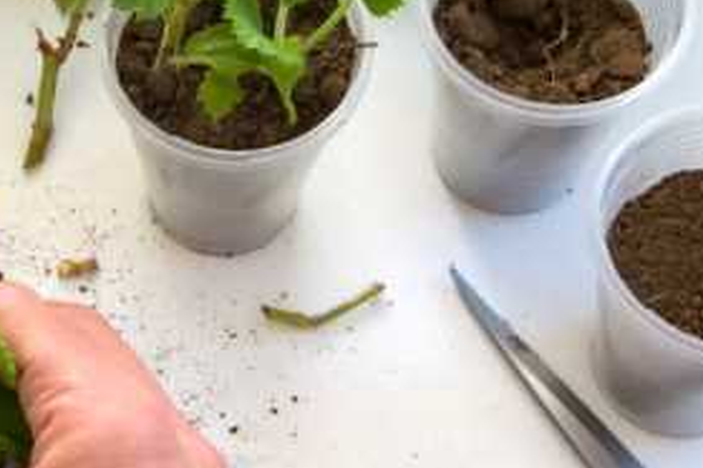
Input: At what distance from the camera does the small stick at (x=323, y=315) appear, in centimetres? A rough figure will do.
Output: 65 cm
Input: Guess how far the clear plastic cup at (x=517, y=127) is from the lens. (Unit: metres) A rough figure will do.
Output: 0.62 m
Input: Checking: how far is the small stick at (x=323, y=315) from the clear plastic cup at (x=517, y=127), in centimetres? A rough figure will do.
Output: 7 cm
